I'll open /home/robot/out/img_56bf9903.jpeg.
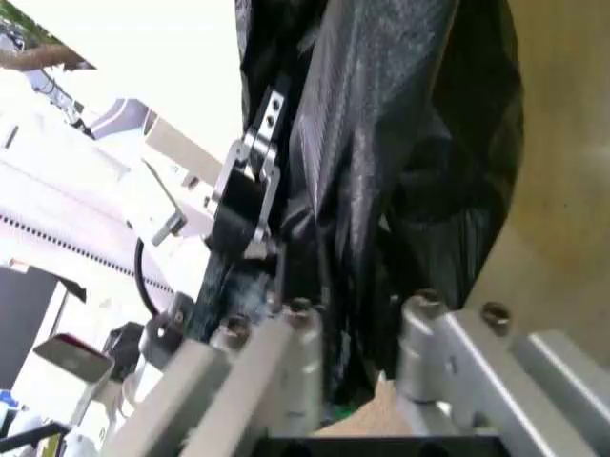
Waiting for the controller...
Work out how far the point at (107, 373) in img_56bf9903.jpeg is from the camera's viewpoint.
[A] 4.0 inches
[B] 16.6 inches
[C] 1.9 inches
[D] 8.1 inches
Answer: [D]
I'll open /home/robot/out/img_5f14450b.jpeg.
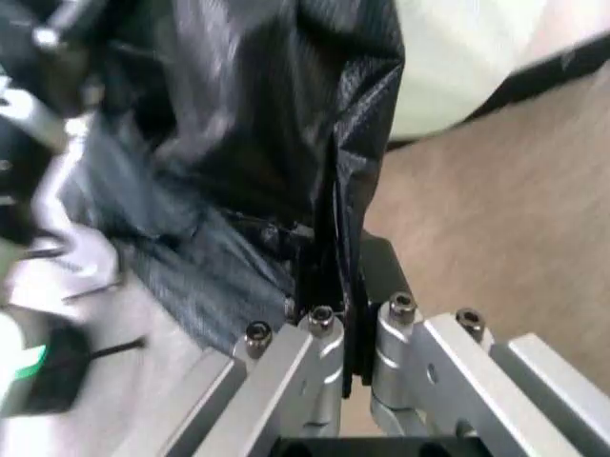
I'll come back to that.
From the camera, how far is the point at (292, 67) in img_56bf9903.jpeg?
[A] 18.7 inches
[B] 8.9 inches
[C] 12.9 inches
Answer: [B]
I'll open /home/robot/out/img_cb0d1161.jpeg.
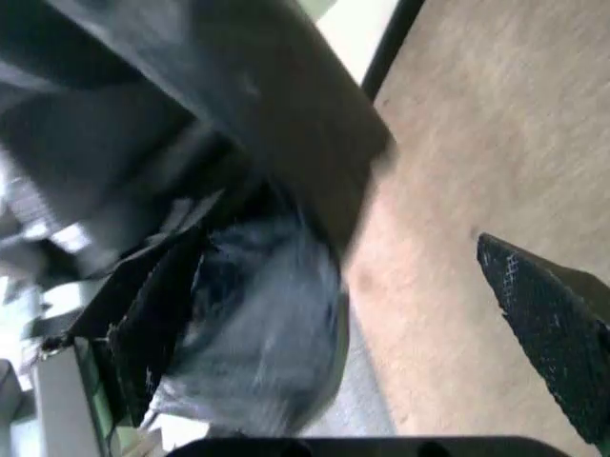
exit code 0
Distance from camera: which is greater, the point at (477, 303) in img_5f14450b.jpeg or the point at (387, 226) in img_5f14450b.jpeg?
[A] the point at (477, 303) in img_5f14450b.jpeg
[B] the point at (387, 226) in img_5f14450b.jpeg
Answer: [B]
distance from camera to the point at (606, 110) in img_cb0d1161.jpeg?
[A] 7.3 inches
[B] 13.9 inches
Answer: [B]
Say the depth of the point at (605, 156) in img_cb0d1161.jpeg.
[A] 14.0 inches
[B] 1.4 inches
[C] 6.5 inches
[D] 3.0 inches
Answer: [A]
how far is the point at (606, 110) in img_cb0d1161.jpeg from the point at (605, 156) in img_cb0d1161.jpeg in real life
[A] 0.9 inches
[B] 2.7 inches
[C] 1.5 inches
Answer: [C]
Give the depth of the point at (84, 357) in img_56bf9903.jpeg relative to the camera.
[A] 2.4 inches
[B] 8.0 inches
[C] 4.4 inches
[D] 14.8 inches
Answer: [B]
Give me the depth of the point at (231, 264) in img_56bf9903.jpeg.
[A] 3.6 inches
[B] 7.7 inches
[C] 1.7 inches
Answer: [B]
